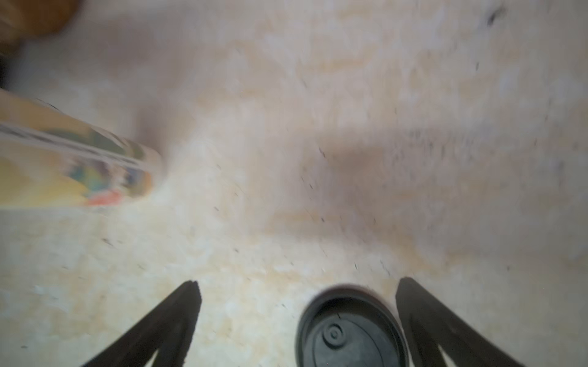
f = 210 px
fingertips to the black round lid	10.2 centimetres.
